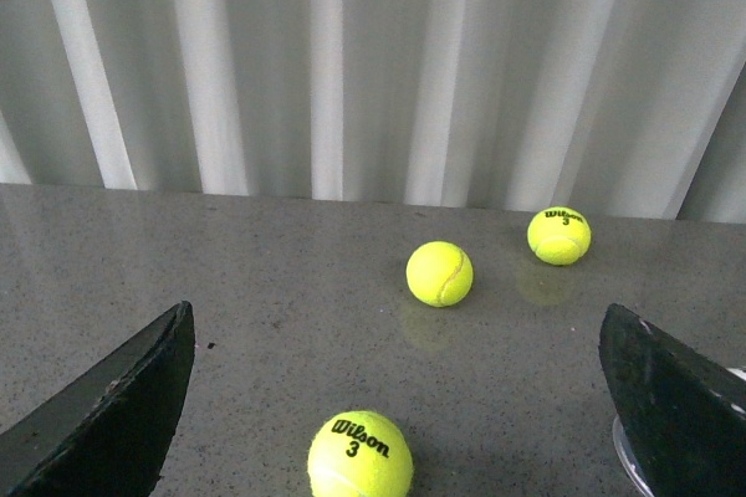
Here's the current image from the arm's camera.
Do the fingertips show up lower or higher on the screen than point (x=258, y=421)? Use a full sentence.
In the image, the fingertips appear higher than point (x=258, y=421).
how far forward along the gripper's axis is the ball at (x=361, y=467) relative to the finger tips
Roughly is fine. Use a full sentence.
Looking down the gripper's axis, the fingertips are behind the ball at (x=361, y=467) by 4 in.
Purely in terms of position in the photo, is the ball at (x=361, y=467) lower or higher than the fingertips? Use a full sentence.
In the photo, the ball at (x=361, y=467) appears lower than the fingertips.
